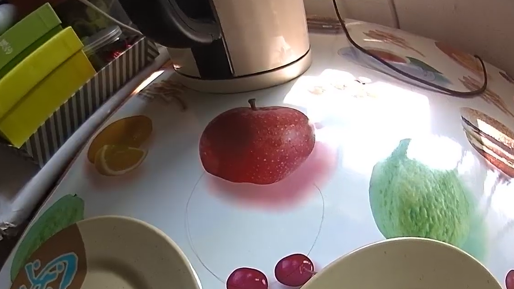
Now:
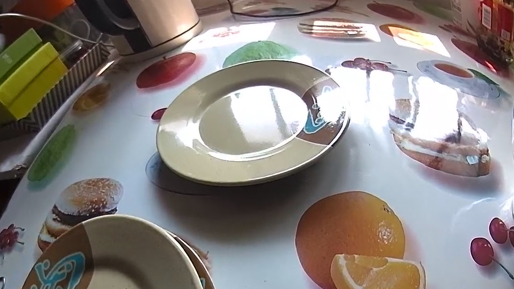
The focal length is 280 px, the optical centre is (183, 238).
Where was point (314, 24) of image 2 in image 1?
[478, 128]
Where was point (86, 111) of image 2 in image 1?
[107, 176]
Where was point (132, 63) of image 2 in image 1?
[194, 92]
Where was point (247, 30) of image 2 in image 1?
[388, 96]
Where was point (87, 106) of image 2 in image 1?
[109, 163]
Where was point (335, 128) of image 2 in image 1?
out of view
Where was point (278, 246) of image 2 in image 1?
out of view
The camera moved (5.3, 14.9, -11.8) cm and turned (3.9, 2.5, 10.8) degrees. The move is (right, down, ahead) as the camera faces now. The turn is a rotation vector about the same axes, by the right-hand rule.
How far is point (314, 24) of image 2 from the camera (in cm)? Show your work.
Same point in image 1: (478, 128)
Lens distortion: too large to triangulate
Estimated depth: about 25.5 cm
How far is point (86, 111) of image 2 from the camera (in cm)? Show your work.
Same point in image 1: (107, 176)
Lens distortion: too large to triangulate
Estimated depth: about 33.4 cm
